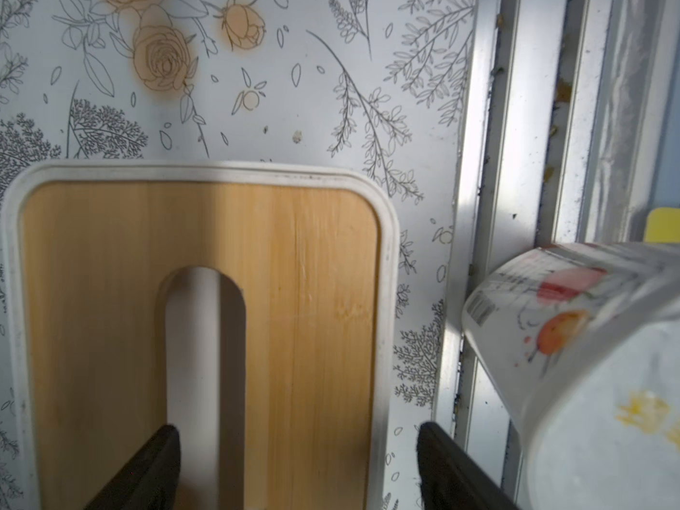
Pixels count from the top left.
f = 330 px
How far left/right must the TCP travel to sit in line with the printed tub seen at <602, 367>, in inches?
2.5in right, approximately.
in the cam frame, jaws up or down toward the printed tub seen at <602, 367>
Nudge it up.
Estimate how far from the lens the printed tub seen at <602, 367> is. (in inches)
2.6in, roughly.
